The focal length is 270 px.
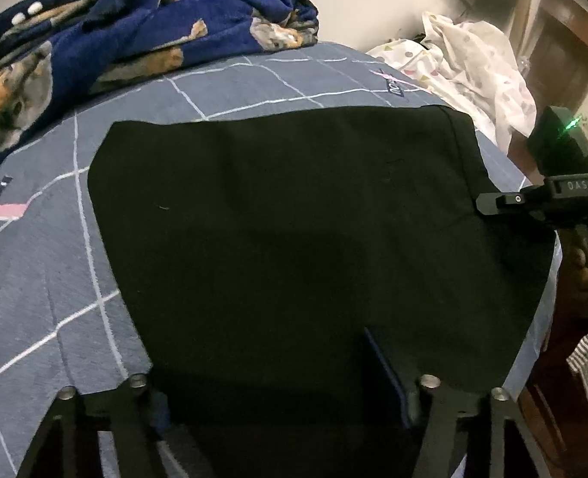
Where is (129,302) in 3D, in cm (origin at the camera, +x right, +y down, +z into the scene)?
(-8.6, 3.2, 11.7)

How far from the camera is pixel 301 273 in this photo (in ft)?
0.45

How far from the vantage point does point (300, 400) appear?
0.340 ft

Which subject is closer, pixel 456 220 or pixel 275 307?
pixel 275 307

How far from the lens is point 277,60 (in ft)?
1.14

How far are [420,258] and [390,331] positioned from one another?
0.06m

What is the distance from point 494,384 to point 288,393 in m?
0.14

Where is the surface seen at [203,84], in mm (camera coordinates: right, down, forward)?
(-104, -185, 263)

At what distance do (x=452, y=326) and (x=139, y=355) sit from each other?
0.18 metres

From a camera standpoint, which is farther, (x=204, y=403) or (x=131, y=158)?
(x=131, y=158)

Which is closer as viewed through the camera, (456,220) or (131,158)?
(131,158)

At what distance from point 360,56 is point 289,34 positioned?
0.574 feet

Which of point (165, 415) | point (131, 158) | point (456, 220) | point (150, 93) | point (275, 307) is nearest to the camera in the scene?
point (165, 415)

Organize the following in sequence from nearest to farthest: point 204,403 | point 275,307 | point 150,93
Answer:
1. point 204,403
2. point 275,307
3. point 150,93

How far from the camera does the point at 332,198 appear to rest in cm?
16.6

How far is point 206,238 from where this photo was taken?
0.14 meters

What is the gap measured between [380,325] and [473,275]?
9.0 centimetres

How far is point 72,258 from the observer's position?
0.12m

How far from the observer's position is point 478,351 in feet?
0.43

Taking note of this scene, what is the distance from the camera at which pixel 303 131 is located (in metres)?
0.20

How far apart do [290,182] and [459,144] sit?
0.554ft

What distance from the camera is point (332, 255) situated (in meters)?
0.14

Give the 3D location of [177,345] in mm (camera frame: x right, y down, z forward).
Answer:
(-54, 49, 108)
